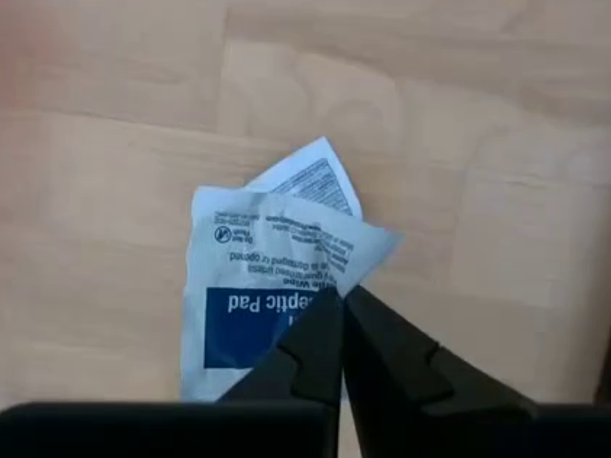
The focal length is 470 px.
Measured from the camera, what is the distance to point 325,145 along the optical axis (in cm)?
17.0

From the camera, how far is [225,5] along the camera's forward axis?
0.552 ft

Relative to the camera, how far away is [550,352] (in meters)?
0.18

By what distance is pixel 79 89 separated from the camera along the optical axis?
17.7 cm

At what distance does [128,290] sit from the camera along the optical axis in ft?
0.61

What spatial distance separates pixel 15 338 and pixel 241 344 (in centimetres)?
13.4

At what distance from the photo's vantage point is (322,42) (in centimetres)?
16.7

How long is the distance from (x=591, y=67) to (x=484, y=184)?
52 millimetres

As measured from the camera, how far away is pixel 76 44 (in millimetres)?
175

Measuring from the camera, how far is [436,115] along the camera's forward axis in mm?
168

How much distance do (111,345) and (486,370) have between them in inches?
5.88

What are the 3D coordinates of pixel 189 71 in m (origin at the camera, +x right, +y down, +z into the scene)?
(-0.043, -0.059, 0.173)

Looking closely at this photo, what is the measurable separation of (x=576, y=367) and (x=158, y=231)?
0.545 ft

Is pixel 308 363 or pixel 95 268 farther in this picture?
pixel 95 268

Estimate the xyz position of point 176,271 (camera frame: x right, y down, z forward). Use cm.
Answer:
(-5.1, 1.7, 18.5)

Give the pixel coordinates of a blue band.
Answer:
(263,293)

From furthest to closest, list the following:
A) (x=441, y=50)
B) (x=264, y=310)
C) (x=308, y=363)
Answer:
(x=441, y=50) > (x=264, y=310) > (x=308, y=363)

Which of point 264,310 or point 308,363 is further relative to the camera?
point 264,310
